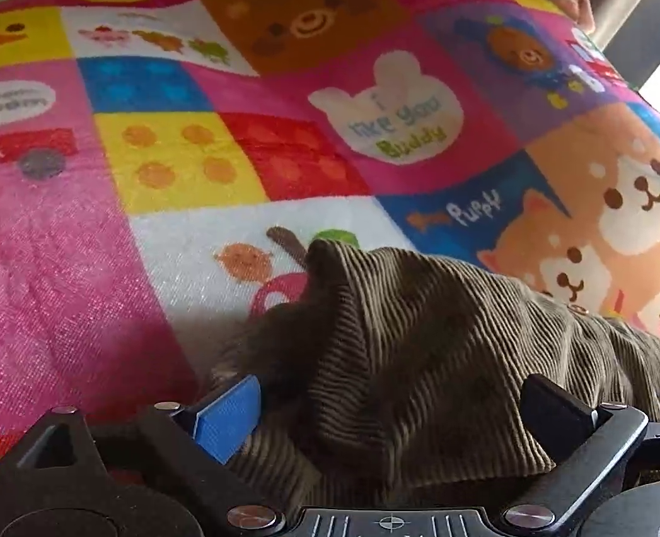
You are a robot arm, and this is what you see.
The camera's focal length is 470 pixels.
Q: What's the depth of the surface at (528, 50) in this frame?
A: 18.5 in.
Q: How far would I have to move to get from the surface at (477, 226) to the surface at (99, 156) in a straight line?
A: 12.3 in.
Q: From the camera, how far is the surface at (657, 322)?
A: 14.9 in.
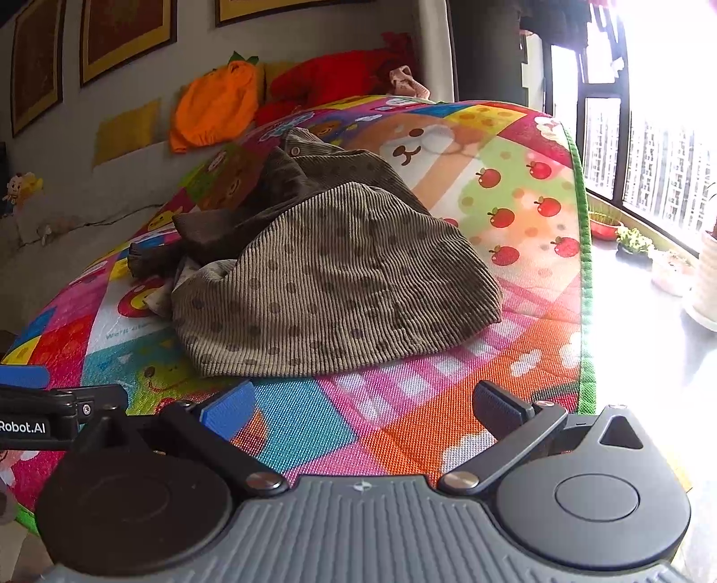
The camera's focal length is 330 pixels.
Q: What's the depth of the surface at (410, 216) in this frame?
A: 12.4 in.
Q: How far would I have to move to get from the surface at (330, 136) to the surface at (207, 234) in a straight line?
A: 12.1 in.
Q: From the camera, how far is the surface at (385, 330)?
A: 10.0 in.
